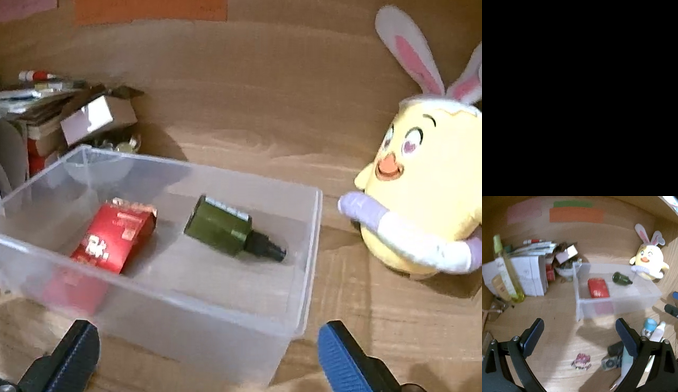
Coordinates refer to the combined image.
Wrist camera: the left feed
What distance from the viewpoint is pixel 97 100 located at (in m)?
0.346

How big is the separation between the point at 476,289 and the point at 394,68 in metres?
0.257

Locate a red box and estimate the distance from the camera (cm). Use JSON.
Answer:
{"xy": [115, 237], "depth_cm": 28.5}

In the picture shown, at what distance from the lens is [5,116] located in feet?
0.933

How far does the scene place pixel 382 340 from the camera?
9.24 inches

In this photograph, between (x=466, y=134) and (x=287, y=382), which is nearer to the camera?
(x=287, y=382)

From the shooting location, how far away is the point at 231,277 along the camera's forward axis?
0.284m

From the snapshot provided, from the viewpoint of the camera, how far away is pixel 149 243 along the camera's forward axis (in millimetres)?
312

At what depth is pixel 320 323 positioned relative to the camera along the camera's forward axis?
0.249 m

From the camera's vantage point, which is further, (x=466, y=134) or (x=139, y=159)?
(x=139, y=159)

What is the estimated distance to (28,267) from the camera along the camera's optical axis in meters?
0.199

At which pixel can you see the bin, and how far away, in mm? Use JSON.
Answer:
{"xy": [43, 255], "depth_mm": 182}

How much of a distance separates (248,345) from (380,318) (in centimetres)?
14.7

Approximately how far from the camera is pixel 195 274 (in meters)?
0.284

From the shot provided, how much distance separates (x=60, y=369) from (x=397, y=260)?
0.281 meters

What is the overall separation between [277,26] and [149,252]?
28.4 centimetres

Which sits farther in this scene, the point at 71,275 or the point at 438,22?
the point at 438,22

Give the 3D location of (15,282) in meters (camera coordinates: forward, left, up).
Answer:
(0.222, 0.190, -0.068)

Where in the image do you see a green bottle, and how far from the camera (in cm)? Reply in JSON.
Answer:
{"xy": [221, 223], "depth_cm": 28.5}

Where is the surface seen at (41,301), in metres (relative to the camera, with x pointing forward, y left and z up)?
(0.228, 0.168, -0.085)
